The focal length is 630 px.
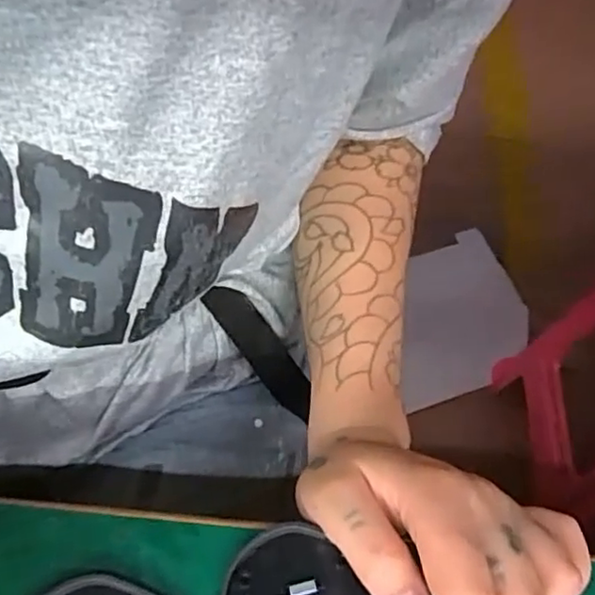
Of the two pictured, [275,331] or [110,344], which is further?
[275,331]

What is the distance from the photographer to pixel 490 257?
4.288 feet

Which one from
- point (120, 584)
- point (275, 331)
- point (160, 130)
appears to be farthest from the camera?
point (275, 331)

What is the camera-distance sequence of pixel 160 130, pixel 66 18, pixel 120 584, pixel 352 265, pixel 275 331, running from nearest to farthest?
1. pixel 66 18
2. pixel 160 130
3. pixel 120 584
4. pixel 352 265
5. pixel 275 331

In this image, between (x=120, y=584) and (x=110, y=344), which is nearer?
(x=120, y=584)

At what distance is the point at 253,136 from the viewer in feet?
0.68

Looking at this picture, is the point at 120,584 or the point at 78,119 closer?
the point at 78,119

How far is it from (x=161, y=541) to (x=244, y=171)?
14.4 cm

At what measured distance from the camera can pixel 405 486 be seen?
0.23 m

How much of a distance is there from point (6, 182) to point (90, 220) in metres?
0.03

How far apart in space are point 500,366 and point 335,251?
839 millimetres

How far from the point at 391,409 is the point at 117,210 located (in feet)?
0.55

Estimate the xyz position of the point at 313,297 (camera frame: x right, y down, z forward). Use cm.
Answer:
(0.8, 0.2, 34.3)

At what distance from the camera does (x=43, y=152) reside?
0.646 feet

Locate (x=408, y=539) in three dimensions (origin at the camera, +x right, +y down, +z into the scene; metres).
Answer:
(0.040, 0.089, 0.223)

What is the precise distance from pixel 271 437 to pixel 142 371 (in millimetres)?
112

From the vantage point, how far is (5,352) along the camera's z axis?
246 mm

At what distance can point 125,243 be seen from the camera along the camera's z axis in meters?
0.21

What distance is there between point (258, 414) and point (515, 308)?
0.96 meters

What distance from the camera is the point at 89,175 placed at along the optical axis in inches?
7.80

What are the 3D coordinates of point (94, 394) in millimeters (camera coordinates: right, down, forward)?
(-108, 53, 332)

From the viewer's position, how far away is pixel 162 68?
0.19 metres

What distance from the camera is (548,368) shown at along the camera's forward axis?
37.61 inches
